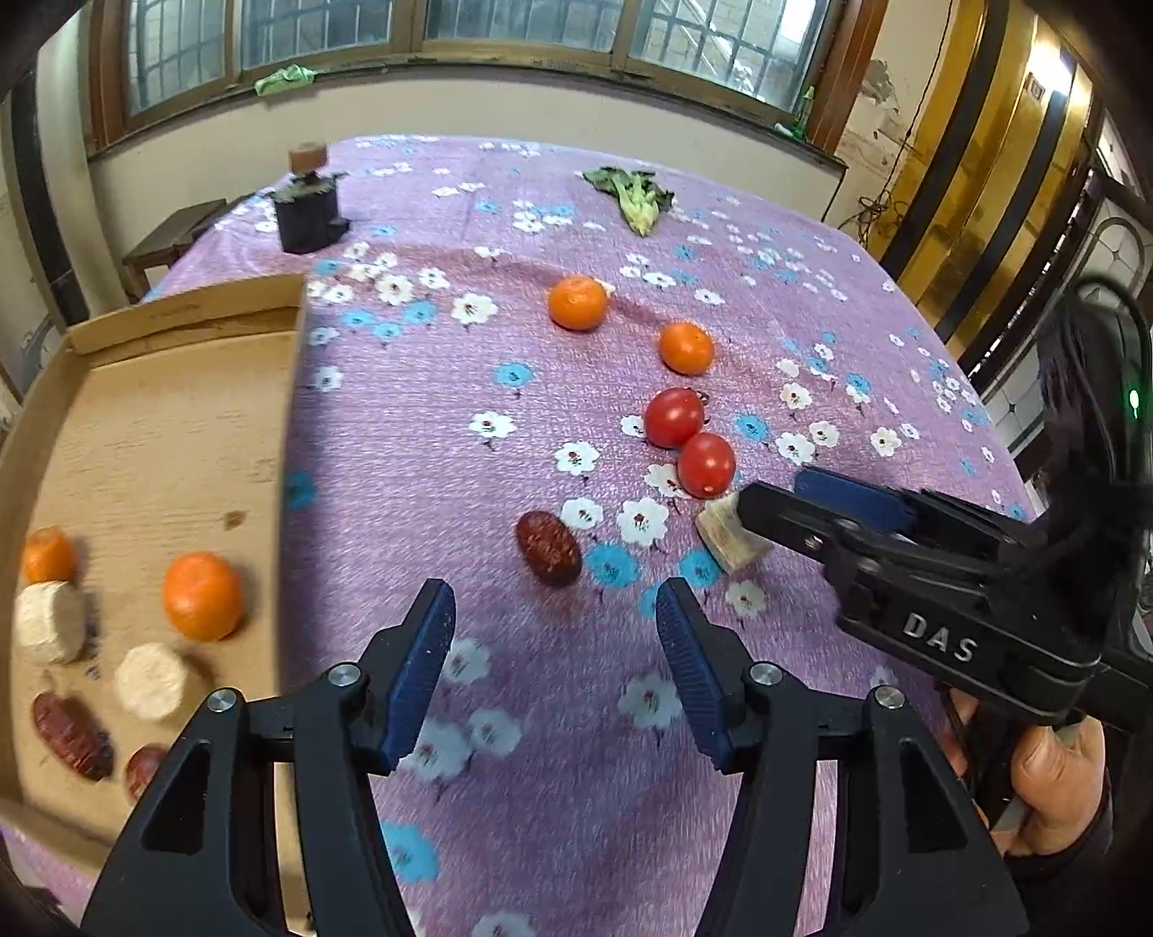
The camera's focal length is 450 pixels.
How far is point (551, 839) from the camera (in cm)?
11.5
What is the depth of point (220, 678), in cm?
12.1
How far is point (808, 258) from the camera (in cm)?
46.4
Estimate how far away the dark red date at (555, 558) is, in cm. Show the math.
True span ~ 3.3 cm
Endpoints: (527, 512), (571, 584)
Apparent span = sqrt((571 - 527)**2 + (584 - 512)**2) = 84 px
Distance = focal length * true span / apparent span = 450 * 3.3 / 84 = 17.7 cm
